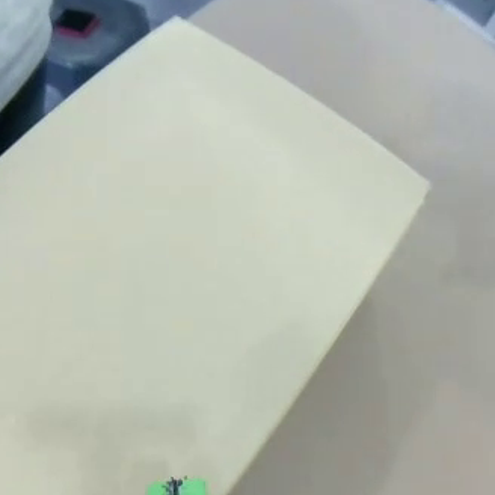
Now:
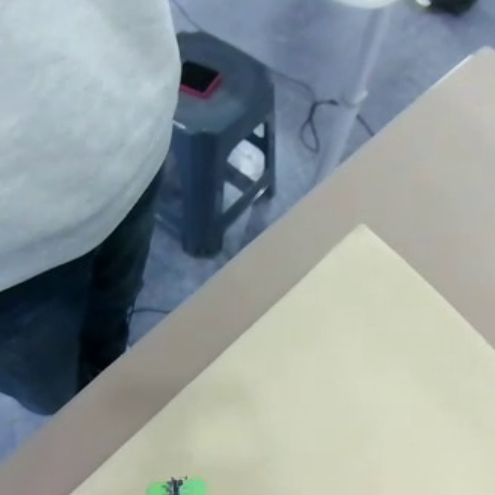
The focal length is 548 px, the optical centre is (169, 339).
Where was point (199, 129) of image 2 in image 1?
[81, 63]
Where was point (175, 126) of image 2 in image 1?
[59, 63]
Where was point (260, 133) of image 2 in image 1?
hidden
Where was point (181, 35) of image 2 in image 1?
out of view
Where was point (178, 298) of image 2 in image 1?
hidden
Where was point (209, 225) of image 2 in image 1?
hidden
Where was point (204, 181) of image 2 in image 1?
hidden
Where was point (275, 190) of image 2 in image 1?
hidden
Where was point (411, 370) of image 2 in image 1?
[219, 101]
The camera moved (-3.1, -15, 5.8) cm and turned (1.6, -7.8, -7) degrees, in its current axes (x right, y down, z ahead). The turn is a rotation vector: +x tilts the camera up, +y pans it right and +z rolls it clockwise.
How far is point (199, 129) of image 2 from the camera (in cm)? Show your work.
In image 1: (81, 63)
Lens distortion: too large to triangulate
Depth ≈ 100.2 cm
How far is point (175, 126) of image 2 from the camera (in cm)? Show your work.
In image 1: (59, 63)
Lens distortion: too large to triangulate
Depth ≈ 100.7 cm
